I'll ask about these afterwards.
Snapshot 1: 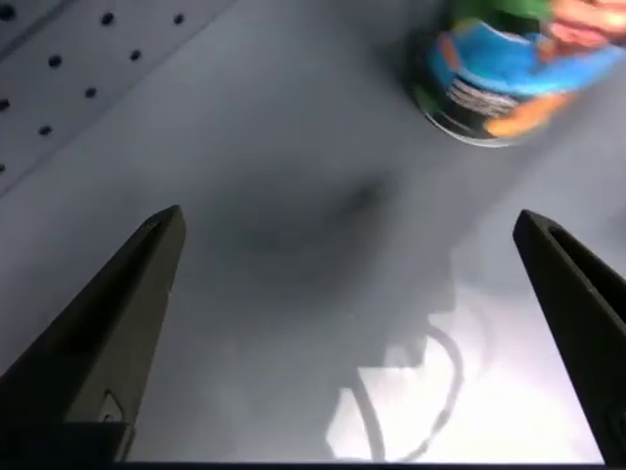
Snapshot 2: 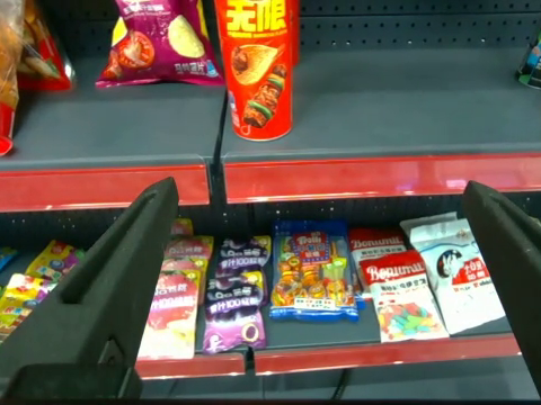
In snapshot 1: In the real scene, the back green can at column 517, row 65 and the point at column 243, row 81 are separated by 11.4 centimetres, point to point.
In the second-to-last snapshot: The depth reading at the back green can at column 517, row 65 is 13.0 centimetres.
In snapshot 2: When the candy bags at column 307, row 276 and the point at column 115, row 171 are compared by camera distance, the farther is the candy bags at column 307, row 276.
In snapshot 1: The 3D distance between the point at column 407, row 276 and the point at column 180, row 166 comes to 10.8 centimetres.
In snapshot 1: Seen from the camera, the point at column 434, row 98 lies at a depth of 17.3 centimetres.
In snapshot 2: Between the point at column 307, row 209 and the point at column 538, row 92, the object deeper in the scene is the point at column 307, row 209.
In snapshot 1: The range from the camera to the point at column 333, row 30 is 19.5 centimetres.
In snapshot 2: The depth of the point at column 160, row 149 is 37.5 centimetres.
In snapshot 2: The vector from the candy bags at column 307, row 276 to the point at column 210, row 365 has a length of 23.0 centimetres.
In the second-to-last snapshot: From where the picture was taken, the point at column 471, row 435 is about 16.3 centimetres away.
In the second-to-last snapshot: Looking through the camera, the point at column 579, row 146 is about 18.1 centimetres away.
